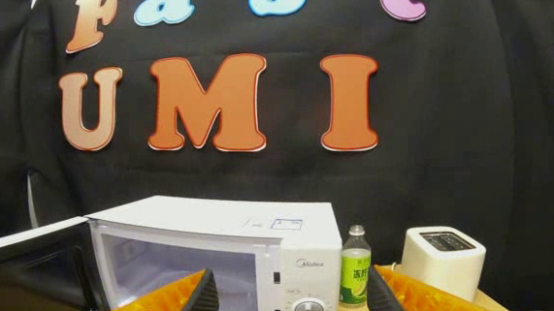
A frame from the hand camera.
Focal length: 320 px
How far does the surface at (422, 46) sit from the surface at (285, 61)?
A. 25 in B. 16 in
Answer: B
Depth reading at the surface at (544, 150)?
A. 69 in B. 42 in C. 16 in D. 26 in
Answer: D
What is the direct line distance between the surface at (326, 297) and the surface at (366, 85)?
A. 65 in B. 26 in C. 16 in D. 41 in
Answer: B
Camera-to-surface at (387, 224) range?
A. 32 in B. 69 in
Answer: A
Depth of the surface at (285, 61) from the viewer?
A. 111 in B. 33 in C. 60 in
Answer: B
Looking at this photo, what's the depth of the surface at (75, 244)?
A. 9 in B. 15 in C. 25 in
Answer: B
